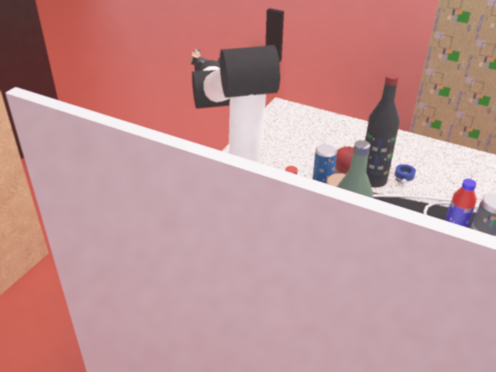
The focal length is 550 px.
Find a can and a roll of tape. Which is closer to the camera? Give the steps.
Can: pixel (324, 163), depth ~ 133.5 cm
Roll of tape: pixel (405, 169), depth ~ 149.2 cm
Compare the depths: 133.5 < 149.2
Answer: can
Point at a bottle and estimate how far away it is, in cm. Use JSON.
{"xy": [463, 204], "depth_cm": 124.3}
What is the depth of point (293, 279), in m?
0.765
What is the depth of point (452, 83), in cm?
225.7
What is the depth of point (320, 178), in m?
1.366
